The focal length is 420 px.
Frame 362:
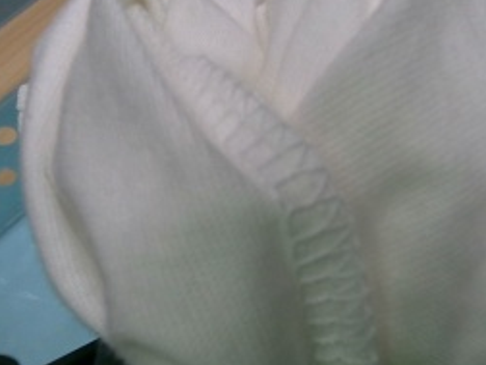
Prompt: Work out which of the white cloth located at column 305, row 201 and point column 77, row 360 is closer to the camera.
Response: the white cloth located at column 305, row 201

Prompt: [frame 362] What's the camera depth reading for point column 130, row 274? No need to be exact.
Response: approx. 6cm

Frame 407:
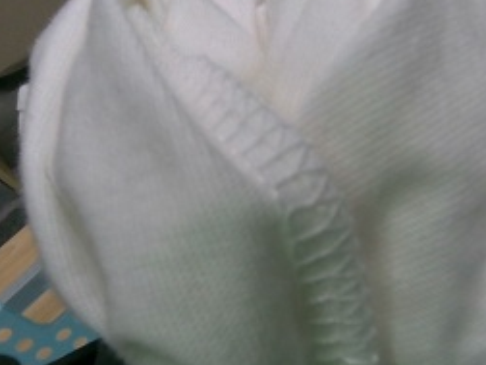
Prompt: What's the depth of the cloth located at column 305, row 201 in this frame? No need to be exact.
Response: approx. 5cm

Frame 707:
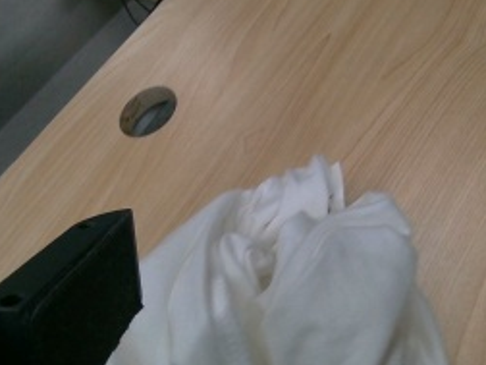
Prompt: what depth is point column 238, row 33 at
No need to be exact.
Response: approx. 34cm

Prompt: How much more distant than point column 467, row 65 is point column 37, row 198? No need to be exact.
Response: approx. 7cm

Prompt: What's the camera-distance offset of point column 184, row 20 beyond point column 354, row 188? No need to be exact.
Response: approx. 14cm

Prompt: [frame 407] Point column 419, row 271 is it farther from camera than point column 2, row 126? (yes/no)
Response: no

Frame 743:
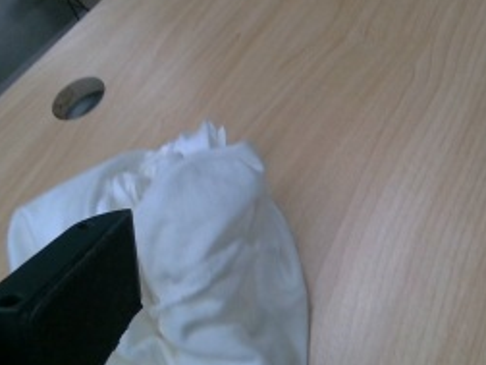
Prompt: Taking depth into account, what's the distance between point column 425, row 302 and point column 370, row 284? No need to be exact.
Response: approx. 3cm

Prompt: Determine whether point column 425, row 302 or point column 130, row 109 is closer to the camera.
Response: point column 425, row 302

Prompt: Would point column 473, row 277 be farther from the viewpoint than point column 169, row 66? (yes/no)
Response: no

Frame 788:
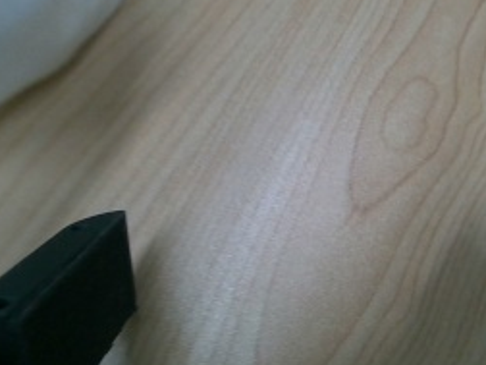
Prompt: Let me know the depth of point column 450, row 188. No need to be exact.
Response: approx. 10cm

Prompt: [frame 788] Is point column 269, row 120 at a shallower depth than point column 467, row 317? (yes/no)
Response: no

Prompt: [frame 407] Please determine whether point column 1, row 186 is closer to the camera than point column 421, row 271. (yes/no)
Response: no

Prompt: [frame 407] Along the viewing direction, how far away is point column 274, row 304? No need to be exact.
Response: approx. 5cm

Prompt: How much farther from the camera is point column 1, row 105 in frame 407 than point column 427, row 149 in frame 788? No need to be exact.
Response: 171cm

